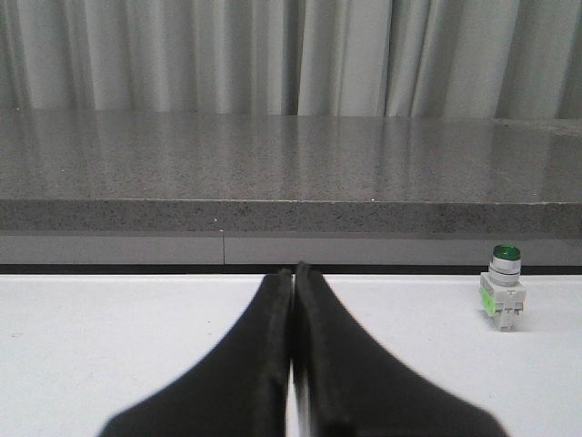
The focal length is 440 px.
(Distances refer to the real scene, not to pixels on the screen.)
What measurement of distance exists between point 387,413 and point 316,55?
107.9 centimetres

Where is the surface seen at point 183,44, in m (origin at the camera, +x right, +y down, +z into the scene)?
(-0.261, -0.370, 1.077)

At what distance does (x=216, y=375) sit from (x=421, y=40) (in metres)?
1.118

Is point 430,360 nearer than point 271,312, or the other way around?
point 271,312

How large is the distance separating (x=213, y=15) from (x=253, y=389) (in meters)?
1.087

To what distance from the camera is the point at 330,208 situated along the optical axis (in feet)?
1.690

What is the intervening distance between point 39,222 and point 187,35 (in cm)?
70.1

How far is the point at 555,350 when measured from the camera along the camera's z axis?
410 millimetres

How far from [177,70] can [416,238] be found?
0.789 meters

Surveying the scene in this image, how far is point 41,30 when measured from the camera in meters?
1.058

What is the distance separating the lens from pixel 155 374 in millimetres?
383

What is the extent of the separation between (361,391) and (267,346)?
0.022 metres

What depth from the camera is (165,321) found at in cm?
45.3

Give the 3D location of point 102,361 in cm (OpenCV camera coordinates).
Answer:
(-16.7, 14.4, 39.6)

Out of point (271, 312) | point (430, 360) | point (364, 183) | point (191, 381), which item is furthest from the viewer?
point (364, 183)

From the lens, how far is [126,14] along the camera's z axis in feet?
3.488

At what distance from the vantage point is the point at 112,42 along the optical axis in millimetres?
1074

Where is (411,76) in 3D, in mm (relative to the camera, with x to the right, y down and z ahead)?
(291, -295, 1090)

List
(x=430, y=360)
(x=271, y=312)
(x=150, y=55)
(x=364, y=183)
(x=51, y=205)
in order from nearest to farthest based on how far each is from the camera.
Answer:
(x=271, y=312), (x=430, y=360), (x=51, y=205), (x=364, y=183), (x=150, y=55)

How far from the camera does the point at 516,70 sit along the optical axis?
1149mm

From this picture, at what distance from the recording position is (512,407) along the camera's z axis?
1.152 feet

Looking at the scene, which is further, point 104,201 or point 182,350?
point 104,201

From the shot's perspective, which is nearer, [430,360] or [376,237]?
[430,360]
